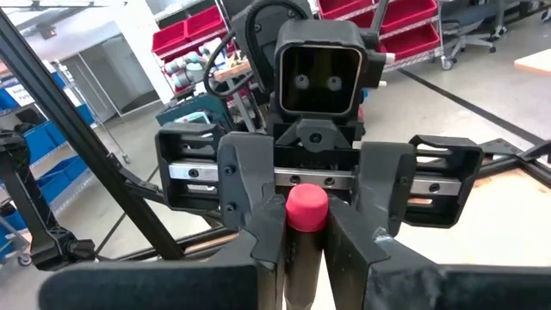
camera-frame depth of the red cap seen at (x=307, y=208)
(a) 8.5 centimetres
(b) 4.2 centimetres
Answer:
a
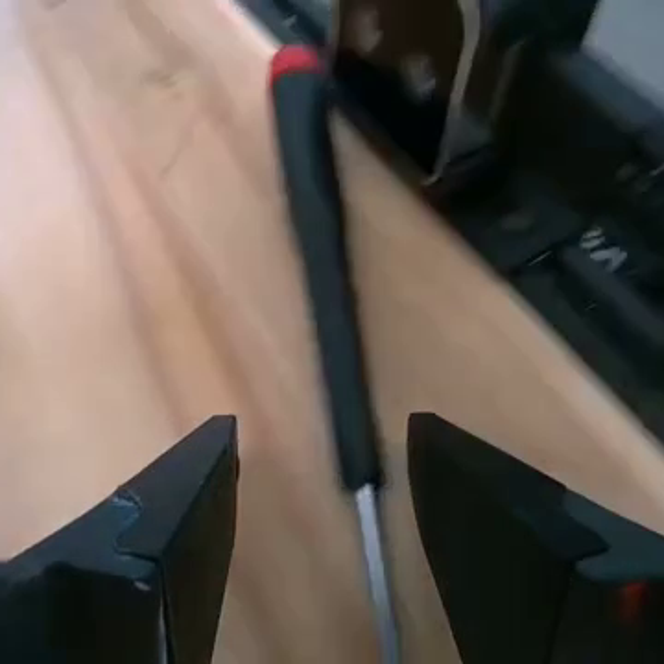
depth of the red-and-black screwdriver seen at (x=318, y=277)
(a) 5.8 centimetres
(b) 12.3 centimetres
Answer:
b
